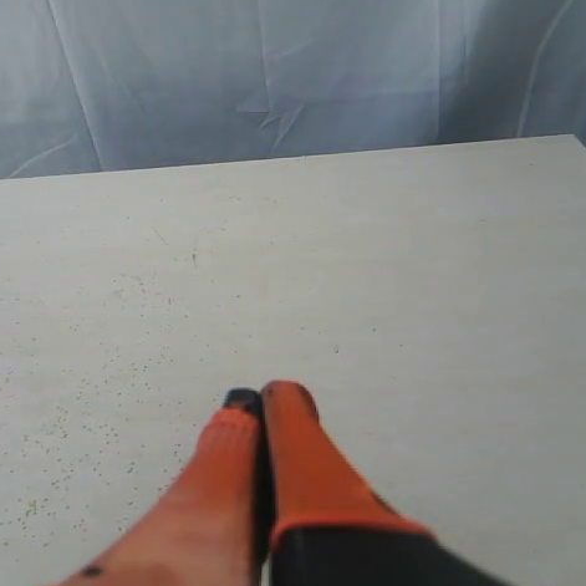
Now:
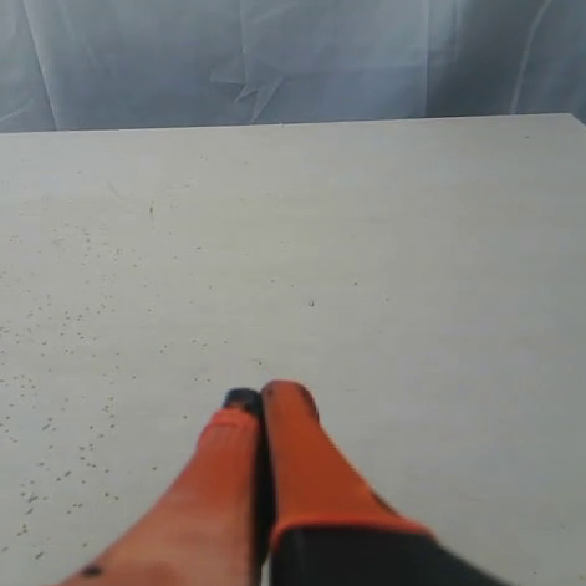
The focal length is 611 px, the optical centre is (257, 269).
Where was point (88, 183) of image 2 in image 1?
[137, 230]
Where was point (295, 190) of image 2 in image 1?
[319, 232]
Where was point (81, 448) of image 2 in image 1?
[159, 489]
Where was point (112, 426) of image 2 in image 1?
[181, 468]
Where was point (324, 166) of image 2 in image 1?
[344, 203]
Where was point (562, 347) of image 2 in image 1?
[549, 388]
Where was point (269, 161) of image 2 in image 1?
[295, 199]
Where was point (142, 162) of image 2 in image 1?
[182, 205]
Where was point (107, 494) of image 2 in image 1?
hidden
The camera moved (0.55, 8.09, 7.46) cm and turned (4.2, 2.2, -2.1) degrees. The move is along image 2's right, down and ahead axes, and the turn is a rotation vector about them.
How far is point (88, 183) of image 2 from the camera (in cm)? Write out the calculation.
In image 1: (137, 230)
Lens distortion: small
Corrected for the turn = (137, 230) rotated by (-4.2, -2.2, 2.1) degrees = (113, 270)
Shift in y = 270 - 183 = 87 px
Pixels from centre = 270 - 269 = 1 px
Depth = (focal length * move down - pixels from centre * move ahead) / shift = (611 * 8.09 - 1 * 7.46) / 87 = (4942.99 - 7.46) / 87 = 4935.53 / 87 = 56.7 cm
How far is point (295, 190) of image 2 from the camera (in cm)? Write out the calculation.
In image 1: (319, 232)
Lens distortion: small
Corrected for the turn = (319, 232) rotated by (-4.2, -2.2, 2.1) degrees = (296, 279)
Shift in y = 279 - 190 = 89 px
Pixels from centre = 279 - 269 = 10 px
Depth = (focal length * move down - pixels from centre * move ahead) / shift = (611 * 8.09 - 10 * 7.46) / 89 = (4942.99 - 74.6) / 89 = 4868.39 / 89 = 54.7 cm
